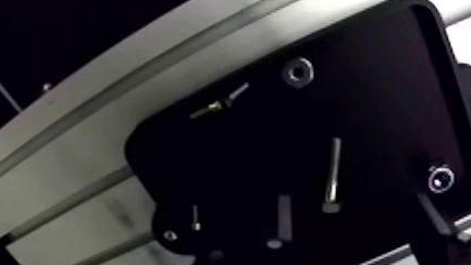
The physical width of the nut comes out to 18 mm.
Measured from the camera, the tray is 237 mm away.
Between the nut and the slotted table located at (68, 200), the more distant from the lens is the slotted table.
